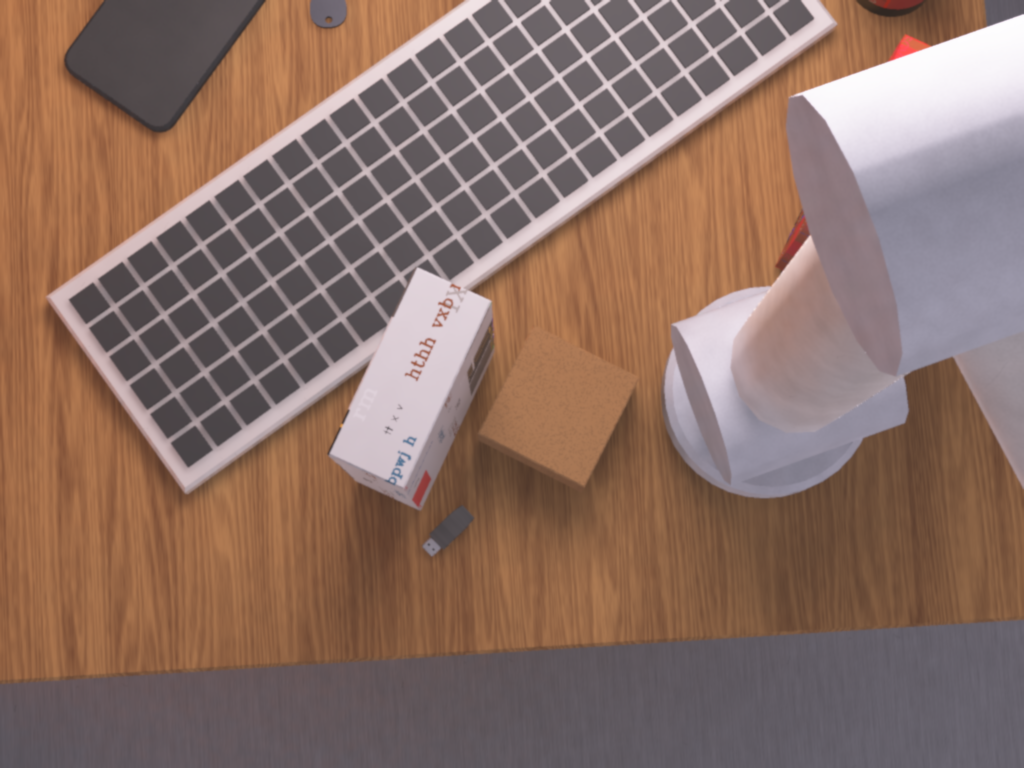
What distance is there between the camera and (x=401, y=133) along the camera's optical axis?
1.128m

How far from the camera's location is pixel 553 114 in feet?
3.705

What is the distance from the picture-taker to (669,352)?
113.1cm

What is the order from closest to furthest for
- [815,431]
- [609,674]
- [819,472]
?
[815,431]
[819,472]
[609,674]

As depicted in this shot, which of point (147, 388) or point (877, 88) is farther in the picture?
point (147, 388)

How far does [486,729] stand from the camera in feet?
6.570

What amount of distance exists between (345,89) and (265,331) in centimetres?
13.9

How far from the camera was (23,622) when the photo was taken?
3.658 feet

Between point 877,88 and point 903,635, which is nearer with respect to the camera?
point 877,88

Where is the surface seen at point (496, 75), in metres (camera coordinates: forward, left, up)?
(1.133, 0.008, 0.167)

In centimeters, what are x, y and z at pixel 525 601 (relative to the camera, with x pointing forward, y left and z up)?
(111.6, -0.7, -11.6)

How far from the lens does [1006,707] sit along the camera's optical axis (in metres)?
2.005

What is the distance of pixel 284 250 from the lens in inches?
44.12

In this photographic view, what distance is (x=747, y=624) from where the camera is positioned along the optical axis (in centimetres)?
111.5

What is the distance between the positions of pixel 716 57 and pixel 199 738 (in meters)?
1.088

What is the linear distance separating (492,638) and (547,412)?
5.02 inches

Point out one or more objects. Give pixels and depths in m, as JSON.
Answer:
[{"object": "keyboard", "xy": [400, 197], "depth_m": 1.124}, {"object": "box", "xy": [416, 389], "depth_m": 0.950}]

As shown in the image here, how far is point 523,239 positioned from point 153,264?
198 mm
